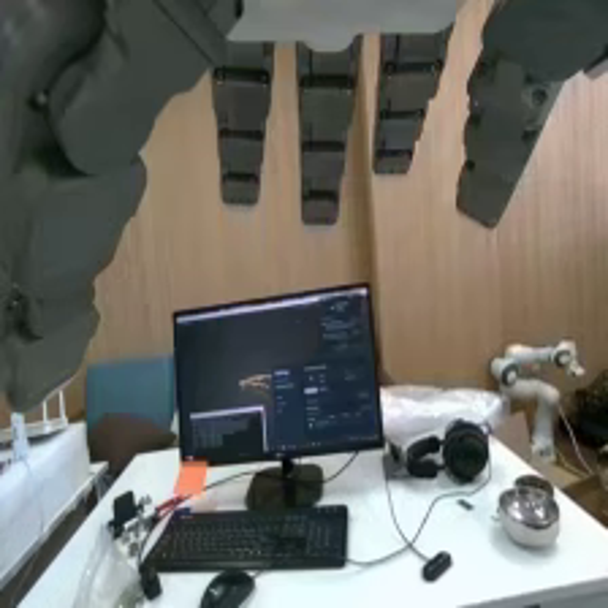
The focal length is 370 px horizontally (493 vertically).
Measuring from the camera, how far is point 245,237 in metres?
2.708

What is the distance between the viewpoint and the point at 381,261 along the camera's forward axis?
2.585m

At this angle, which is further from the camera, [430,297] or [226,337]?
[430,297]

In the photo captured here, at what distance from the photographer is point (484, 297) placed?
8.779 ft

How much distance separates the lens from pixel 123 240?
8.726 feet

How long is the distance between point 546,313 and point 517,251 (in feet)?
1.427

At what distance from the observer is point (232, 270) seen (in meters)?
2.704

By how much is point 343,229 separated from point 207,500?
1.997 meters

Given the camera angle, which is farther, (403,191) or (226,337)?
(403,191)

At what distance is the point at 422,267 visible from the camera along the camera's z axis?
261.3 centimetres

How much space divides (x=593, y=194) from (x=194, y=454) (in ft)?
10.609

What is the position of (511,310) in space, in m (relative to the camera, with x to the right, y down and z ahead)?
(1.527, 0.046, 2.772)

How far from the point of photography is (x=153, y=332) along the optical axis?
8.788 feet

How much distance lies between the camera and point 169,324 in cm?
268.4

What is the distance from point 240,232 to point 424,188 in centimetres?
133.3

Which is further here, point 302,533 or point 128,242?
point 128,242

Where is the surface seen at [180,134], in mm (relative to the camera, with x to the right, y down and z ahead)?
(-917, -913, 2668)

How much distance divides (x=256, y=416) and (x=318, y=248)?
185.0 centimetres

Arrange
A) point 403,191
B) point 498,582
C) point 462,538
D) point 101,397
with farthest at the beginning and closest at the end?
point 403,191 > point 101,397 > point 462,538 > point 498,582

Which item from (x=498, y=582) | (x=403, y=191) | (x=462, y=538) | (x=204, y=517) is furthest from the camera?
(x=403, y=191)

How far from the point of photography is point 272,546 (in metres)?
0.795

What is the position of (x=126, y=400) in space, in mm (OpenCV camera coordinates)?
(-1136, 461, 2315)

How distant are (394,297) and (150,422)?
67.60 inches
